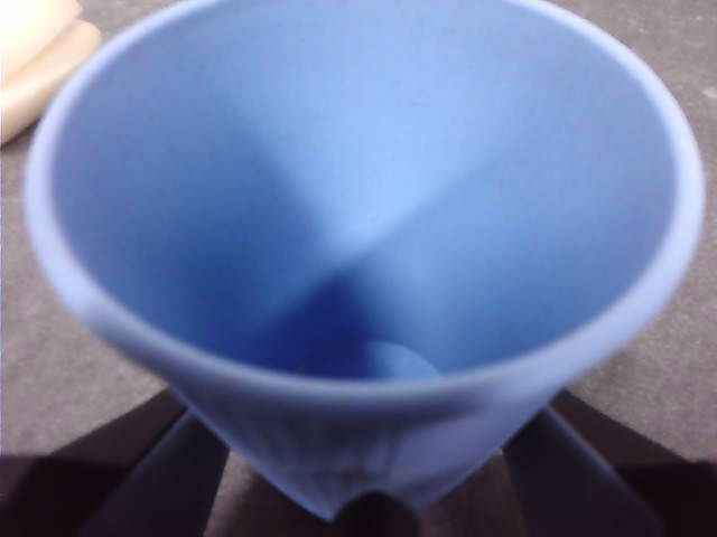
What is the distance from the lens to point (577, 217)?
3.16 inches

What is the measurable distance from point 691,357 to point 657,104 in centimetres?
11.5

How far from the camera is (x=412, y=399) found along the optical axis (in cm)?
4.6

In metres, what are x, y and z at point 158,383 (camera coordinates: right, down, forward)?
(-0.044, 0.025, 0.108)

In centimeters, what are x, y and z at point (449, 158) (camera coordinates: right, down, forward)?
(1.7, -2.2, 10.2)

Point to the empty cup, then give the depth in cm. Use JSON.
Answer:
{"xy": [359, 224], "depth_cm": 11.9}

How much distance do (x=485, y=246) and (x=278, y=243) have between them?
46mm

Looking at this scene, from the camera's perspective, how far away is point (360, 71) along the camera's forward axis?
9.4 cm

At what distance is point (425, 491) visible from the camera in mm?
86

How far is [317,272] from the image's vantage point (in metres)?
0.126

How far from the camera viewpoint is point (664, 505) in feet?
0.277

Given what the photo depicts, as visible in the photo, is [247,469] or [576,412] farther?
[247,469]

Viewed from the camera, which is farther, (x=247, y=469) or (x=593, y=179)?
(x=247, y=469)

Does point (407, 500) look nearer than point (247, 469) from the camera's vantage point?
Yes

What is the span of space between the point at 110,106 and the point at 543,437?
98mm

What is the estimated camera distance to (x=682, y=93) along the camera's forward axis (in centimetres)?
23.3

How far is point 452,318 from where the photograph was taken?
12.6cm

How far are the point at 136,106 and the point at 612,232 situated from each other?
7.1 cm
